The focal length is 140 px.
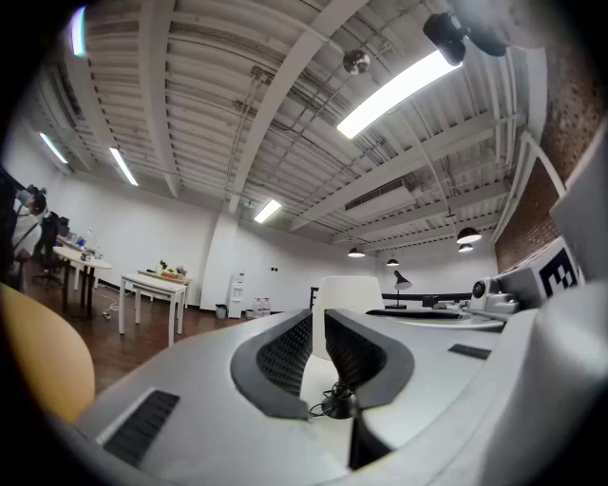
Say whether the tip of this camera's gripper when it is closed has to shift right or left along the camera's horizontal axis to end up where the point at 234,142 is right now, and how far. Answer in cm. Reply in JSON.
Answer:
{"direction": "left", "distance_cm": 121.0}

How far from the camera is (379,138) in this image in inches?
62.76

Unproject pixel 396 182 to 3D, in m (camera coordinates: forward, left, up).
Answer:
(2.158, -1.401, 0.948)

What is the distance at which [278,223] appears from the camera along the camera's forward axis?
419.3cm

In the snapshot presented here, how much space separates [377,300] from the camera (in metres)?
0.27

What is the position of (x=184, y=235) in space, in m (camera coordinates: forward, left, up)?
(2.686, 3.029, 0.056)

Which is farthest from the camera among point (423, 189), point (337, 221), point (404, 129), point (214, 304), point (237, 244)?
point (337, 221)

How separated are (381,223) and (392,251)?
209.4 centimetres

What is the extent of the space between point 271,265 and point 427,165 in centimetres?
414.4

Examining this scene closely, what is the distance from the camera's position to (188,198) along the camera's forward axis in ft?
9.22

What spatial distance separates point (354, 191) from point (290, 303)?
135.87 inches

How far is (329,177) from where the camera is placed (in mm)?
2474

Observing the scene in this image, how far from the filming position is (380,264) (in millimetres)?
5465

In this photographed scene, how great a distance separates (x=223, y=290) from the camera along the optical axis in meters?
2.91

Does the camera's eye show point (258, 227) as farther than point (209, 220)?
Yes

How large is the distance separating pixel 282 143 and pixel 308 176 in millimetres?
780

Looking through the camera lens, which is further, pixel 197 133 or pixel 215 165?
pixel 215 165

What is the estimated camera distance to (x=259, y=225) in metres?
3.83

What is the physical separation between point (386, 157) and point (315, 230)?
3433mm

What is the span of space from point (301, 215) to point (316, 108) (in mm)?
2688

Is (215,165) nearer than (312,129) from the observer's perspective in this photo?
No

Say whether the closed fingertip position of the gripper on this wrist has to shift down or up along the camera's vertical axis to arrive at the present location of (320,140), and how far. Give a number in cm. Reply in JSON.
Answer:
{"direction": "up", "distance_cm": 140.5}

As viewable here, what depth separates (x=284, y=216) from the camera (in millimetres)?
4204

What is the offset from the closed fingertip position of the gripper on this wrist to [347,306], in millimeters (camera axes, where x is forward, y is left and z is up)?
(148, -56, -78)

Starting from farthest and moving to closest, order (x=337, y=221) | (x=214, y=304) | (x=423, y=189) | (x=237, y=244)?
(x=337, y=221) → (x=237, y=244) → (x=214, y=304) → (x=423, y=189)

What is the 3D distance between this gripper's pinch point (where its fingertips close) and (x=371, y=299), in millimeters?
204

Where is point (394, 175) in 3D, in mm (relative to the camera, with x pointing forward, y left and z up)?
(1860, -1190, 937)
